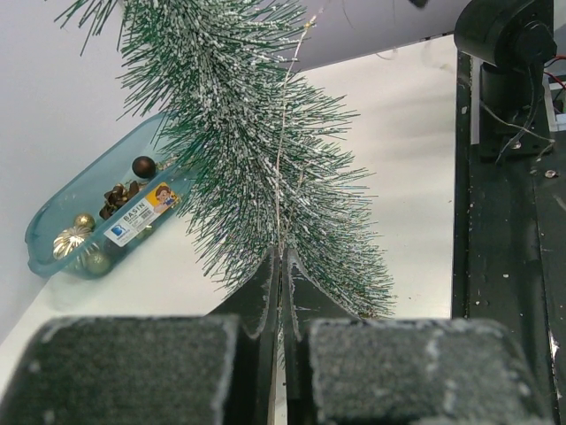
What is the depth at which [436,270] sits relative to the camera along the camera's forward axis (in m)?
0.36

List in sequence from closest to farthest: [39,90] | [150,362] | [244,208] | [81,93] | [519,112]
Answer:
[150,362] → [244,208] → [519,112] → [39,90] → [81,93]

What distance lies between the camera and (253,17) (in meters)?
0.15

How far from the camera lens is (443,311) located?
1.088 ft

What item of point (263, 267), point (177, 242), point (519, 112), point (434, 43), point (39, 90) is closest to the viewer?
point (263, 267)

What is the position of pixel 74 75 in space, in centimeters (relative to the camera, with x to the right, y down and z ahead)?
(-45.7, -30.1, 73.9)

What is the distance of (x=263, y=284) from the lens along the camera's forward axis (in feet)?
0.33

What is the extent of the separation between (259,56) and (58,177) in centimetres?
72.2

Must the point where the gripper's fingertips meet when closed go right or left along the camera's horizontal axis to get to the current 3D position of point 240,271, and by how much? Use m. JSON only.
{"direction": "left", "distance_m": 0.025}

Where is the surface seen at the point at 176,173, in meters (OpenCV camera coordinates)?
(-0.188, -0.071, 0.591)

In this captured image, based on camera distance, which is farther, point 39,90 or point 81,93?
point 81,93

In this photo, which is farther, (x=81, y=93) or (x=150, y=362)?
(x=81, y=93)

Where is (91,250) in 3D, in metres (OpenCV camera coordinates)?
(-0.313, 0.056, 0.551)

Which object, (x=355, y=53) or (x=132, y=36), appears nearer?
(x=132, y=36)

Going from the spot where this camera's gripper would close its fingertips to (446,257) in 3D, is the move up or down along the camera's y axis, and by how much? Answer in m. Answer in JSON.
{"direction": "down", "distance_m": 0.027}

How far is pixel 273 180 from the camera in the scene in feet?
0.58

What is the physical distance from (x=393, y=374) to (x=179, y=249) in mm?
558

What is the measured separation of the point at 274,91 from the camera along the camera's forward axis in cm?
16.4

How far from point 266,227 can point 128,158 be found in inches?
25.97

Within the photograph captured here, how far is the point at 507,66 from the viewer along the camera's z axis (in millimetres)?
370

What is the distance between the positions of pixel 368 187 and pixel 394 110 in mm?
165

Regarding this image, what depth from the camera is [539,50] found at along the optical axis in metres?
0.35

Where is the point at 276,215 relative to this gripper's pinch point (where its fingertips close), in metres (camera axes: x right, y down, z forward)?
(-0.003, -0.017, 0.036)

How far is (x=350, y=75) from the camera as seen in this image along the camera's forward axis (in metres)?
0.67

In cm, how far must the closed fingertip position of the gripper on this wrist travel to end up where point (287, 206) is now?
4.2

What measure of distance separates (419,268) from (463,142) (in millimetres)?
197

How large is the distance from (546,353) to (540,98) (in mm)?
305
